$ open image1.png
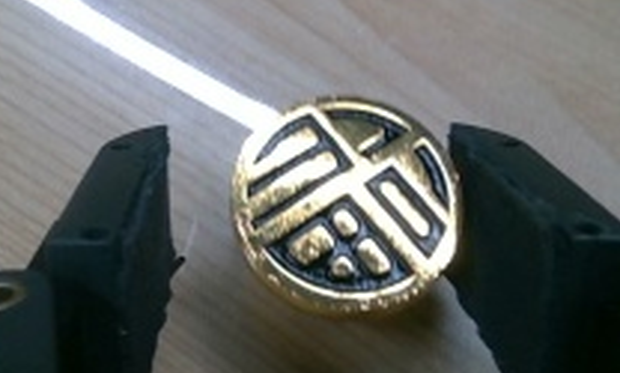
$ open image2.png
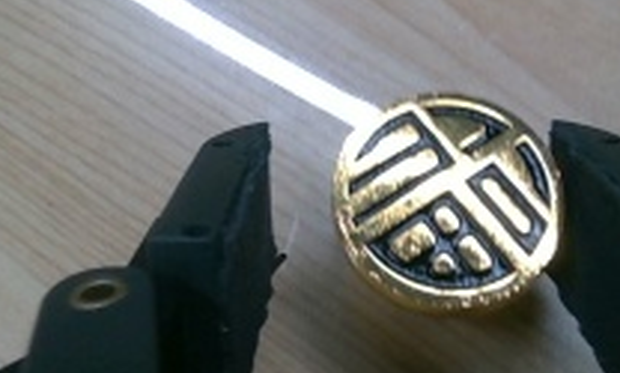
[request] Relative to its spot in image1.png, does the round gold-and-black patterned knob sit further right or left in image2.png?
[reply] right
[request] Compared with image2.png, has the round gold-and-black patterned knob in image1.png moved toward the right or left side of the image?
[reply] left
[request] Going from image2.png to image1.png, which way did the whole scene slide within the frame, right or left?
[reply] left
